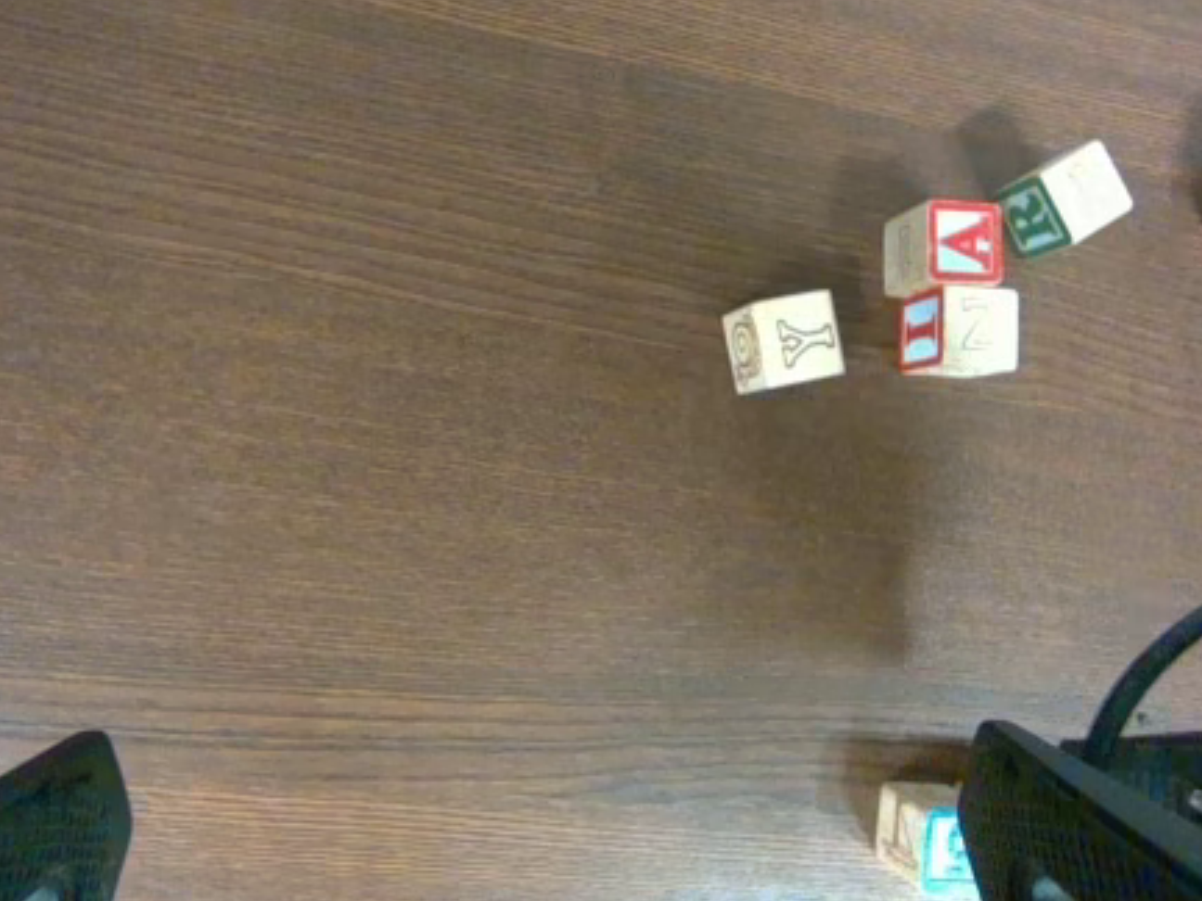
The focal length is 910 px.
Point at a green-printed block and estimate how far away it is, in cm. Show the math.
Location: (1033, 218)
Endpoints: (1014, 183), (1047, 250)
Span in the image = √((1047 − 1014)² + (250 − 183)²) = 75 px
Physical span ≈ 2.9 cm
Depth = focal length × physical span / span in the image = 910 × 2.9 / 75 = 35.2 cm
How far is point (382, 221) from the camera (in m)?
0.321
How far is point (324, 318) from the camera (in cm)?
31.7
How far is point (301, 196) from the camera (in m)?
0.316
